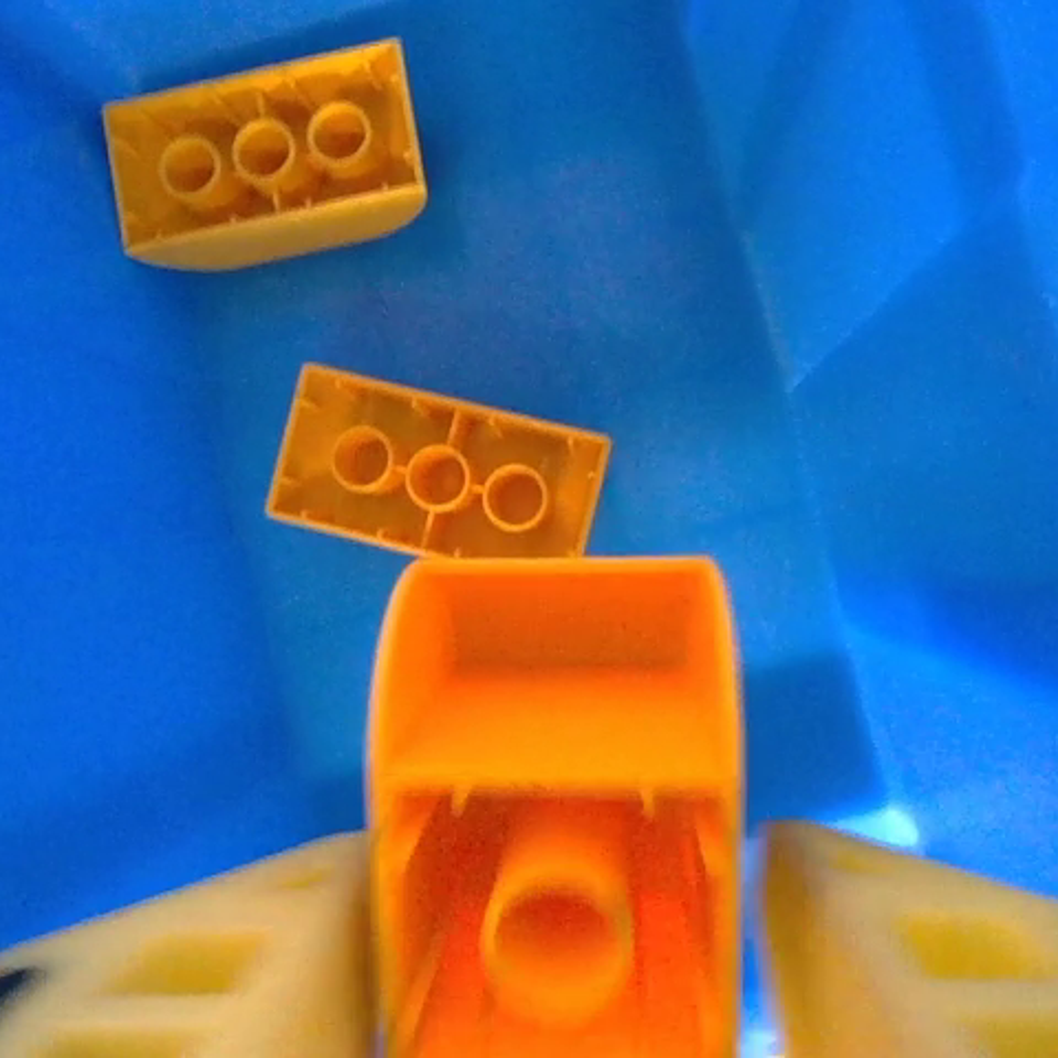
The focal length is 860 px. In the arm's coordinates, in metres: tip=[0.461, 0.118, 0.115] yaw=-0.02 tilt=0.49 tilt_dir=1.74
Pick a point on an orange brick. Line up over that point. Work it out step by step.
Orange brick: pixel (556, 706)
Going straight down, the gripper lands at: (577, 866)
Gap right in the image ≈ -0.001 m
Gap up in the image ≈ 0.019 m
Image right, in the arm's axes = (cos(yaw), sin(yaw)) = (cos(-0.02), sin(-0.02)) = (1.000, -0.020)
Image up, in the arm's axes = (-sin(yaw), cos(yaw)) = (0.020, 1.000)
Move = gap right × image right + gap up × image up = -0.001 × (1.000, -0.020) + 0.019 × (0.020, 1.000) = (-0.001, 0.019) m
Goal = tip + move = (0.461, 0.118) + (-0.001, 0.019) = (0.460, 0.137) m
Length of the move = √((-0.001)² + 0.019²) = 0.019 m
Lined up to begin with (within 0.02 m)? 0.019 < 0.02, so yes
